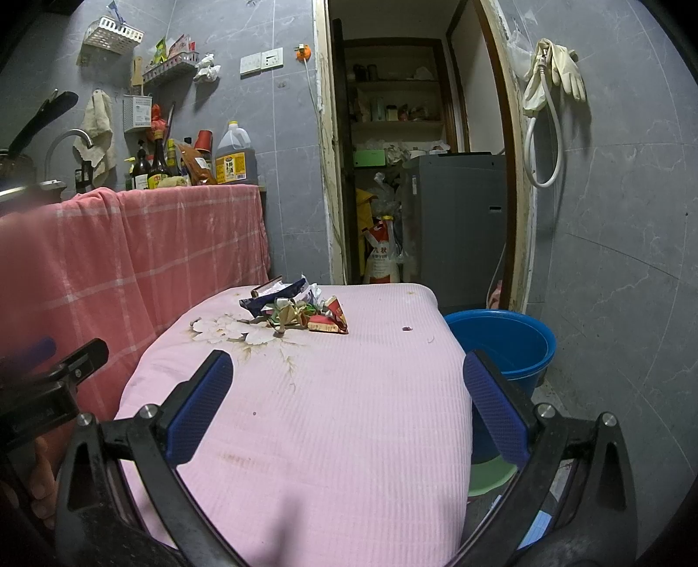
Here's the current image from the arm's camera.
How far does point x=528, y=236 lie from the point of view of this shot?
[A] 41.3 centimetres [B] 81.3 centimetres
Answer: [B] 81.3 centimetres
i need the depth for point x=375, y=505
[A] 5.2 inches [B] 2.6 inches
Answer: [A] 5.2 inches
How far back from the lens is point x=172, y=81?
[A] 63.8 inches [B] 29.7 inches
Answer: [B] 29.7 inches
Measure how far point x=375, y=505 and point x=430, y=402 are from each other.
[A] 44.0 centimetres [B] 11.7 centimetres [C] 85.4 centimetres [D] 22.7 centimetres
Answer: [B] 11.7 centimetres
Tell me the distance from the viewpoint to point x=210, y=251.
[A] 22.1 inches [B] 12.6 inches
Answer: [A] 22.1 inches
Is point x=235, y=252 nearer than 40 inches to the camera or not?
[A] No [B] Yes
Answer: [B] Yes
